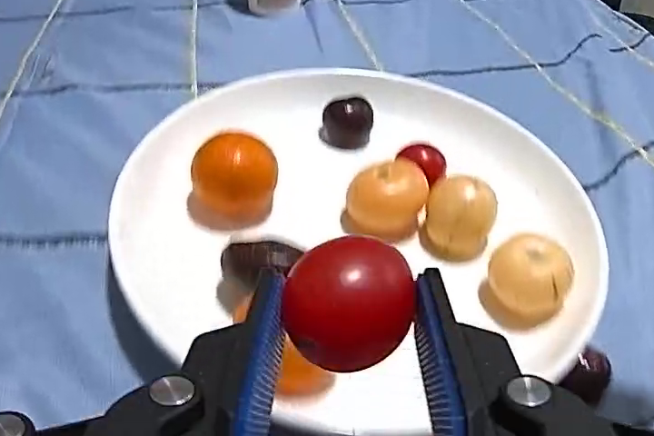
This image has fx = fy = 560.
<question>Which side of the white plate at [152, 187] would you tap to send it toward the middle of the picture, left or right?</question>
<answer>left</answer>
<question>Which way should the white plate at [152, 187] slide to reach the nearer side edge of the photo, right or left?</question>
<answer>left</answer>
